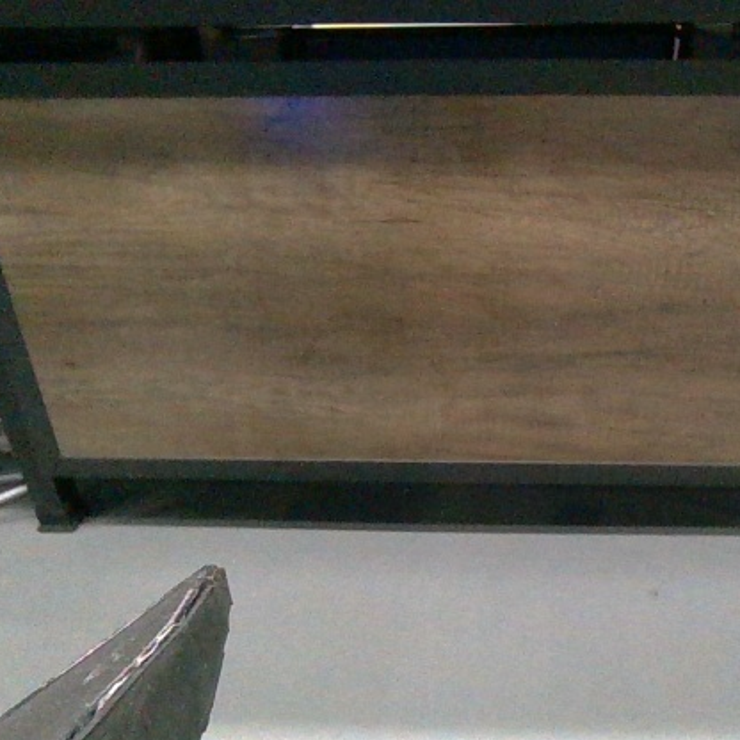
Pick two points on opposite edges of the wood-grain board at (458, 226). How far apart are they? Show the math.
Physical span ≈ 39.8 cm
Edge pixels: (458, 96), (458, 459)
Span in the image = 459 - 96 = 363 px
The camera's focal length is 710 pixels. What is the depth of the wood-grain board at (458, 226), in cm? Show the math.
Distance from the camera = focal length * physical span / span in the image = 710 * 39.8 / 363 = 77.8 cm
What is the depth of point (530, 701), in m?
0.714
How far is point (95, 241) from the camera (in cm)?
73.2
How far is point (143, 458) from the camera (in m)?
0.875
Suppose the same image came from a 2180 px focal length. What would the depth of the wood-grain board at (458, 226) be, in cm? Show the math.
Distance from the camera = focal length * physical span / span in the image = 2180 * 39.8 / 363 = 239.0 cm
